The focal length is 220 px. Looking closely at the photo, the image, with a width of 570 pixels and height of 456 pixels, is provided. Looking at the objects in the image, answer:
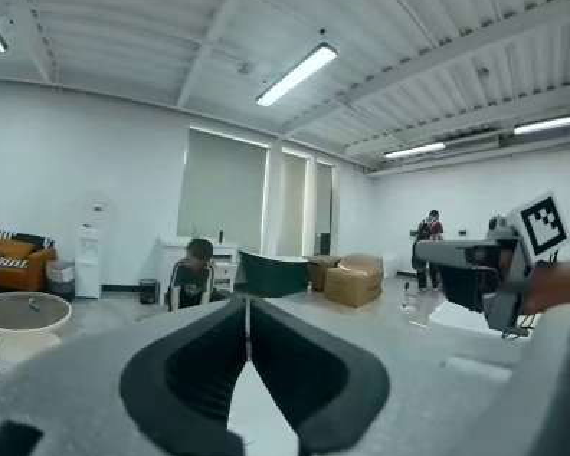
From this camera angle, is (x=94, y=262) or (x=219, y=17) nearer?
(x=219, y=17)

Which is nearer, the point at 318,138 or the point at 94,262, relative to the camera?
the point at 94,262

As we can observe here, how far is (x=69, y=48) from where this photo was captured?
46.35 inches

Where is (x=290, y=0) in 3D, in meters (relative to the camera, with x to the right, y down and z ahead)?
(0.125, -1.828, 1.206)

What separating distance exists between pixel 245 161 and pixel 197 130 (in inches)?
39.12

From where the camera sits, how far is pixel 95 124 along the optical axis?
6.784ft

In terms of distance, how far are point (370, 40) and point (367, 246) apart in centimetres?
492.8

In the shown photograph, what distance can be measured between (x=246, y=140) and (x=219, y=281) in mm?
2431

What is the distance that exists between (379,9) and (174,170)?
123.63 inches

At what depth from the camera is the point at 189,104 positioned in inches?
104.41

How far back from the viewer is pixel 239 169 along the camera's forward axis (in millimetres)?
3573

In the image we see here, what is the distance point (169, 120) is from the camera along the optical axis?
2.709 metres

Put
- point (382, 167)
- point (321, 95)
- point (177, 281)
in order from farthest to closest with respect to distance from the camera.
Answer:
point (382, 167), point (321, 95), point (177, 281)

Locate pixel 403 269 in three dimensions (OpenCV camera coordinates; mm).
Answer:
(2922, 1075, 5205)

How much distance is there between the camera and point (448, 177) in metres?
4.321

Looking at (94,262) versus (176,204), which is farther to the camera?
(176,204)

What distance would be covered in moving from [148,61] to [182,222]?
226.4 centimetres

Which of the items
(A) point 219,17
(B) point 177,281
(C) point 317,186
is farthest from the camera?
(C) point 317,186

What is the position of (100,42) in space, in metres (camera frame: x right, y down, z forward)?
(-1.942, -1.960, 1.271)

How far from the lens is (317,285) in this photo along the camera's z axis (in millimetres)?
3832

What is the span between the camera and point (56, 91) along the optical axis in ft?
5.295

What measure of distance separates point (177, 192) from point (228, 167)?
0.962m

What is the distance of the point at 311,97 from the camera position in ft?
9.110
